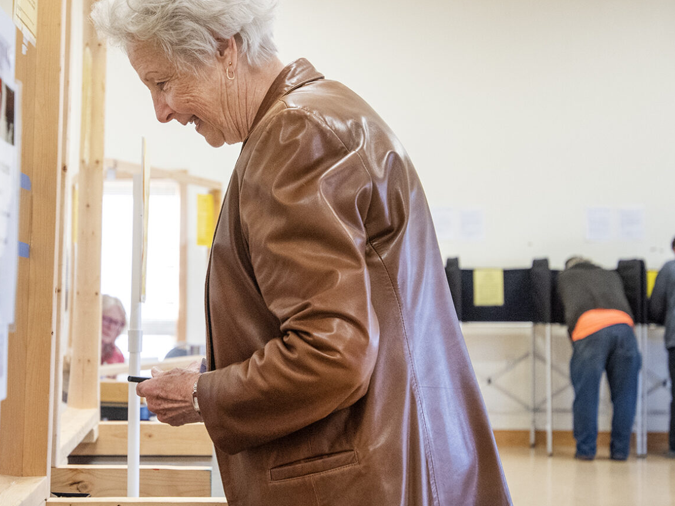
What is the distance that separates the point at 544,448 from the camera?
814cm

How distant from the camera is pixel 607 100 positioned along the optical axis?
28.1 feet

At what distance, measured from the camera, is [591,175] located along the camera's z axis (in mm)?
8499

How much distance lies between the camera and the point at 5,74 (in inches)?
32.3

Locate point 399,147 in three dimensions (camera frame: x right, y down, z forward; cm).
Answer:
(7, -13, 131)

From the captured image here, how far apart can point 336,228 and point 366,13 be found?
7418mm

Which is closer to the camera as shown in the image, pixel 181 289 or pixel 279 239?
pixel 279 239

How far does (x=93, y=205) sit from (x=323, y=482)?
1.82 meters

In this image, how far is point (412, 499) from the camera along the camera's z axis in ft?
4.06

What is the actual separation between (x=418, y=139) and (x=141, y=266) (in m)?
6.25

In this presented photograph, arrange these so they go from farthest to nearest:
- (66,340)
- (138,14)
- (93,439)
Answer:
(66,340), (93,439), (138,14)

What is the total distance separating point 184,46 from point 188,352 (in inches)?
159

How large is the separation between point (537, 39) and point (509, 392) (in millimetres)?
2829

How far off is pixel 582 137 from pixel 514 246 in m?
1.03

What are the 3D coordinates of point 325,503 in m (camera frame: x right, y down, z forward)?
(-0.02, 0.29, 1.21)

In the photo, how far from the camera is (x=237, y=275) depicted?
4.21 feet

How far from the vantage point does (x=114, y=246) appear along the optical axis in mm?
8420

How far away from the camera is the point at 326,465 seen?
47.8 inches

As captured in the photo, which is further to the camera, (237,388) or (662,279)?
(662,279)

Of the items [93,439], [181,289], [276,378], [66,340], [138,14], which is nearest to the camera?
[276,378]

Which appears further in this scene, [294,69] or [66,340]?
[66,340]

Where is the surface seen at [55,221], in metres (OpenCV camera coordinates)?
(-0.50, -0.06, 1.78)

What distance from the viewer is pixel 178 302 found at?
7.95 metres
